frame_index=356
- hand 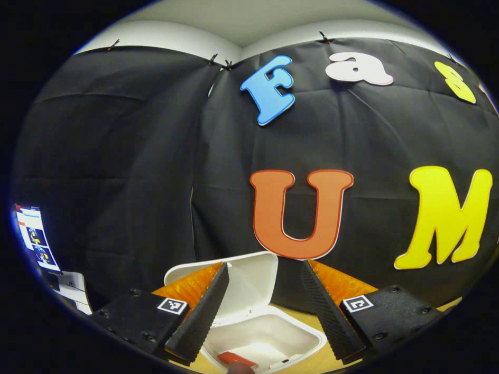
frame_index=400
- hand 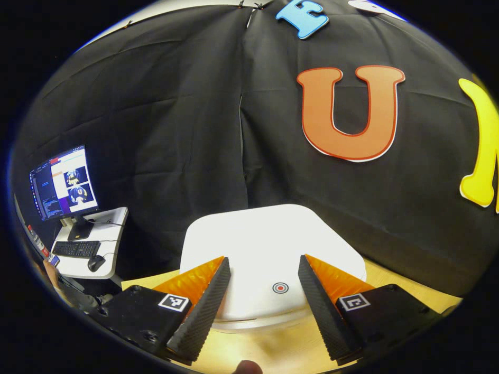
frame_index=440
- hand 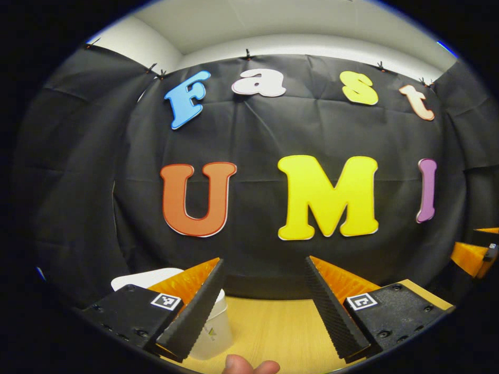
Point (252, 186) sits 53.4 centimeters from the camera.
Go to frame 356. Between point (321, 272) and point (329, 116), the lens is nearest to point (321, 272).
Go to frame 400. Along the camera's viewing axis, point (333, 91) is 33.5 centimeters out.
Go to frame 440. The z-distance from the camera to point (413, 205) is 36.7 centimeters.
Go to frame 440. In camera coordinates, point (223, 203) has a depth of 54.7 centimeters.
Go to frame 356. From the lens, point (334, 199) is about 40.0 centimeters away.
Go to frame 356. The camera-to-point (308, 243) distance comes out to 43.1 centimeters.
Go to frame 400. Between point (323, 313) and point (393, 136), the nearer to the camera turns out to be point (323, 313).
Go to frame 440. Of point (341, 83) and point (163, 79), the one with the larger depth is point (163, 79).
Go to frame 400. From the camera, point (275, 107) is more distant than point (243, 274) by 36.4 centimeters.
